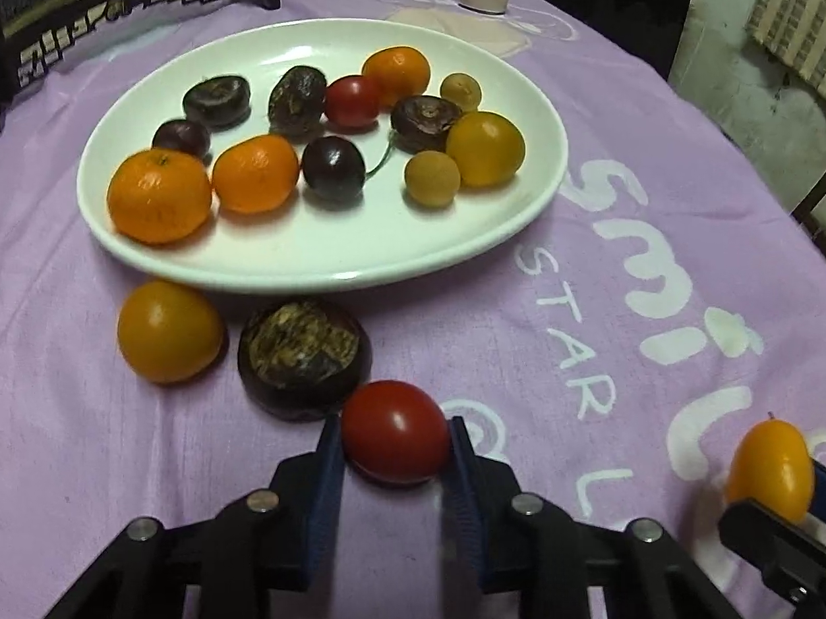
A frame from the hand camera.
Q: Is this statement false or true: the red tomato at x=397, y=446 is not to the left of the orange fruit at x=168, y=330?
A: true
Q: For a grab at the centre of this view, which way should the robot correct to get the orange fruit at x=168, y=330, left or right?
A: left
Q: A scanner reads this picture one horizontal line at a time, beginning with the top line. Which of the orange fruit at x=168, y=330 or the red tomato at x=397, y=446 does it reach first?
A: the orange fruit
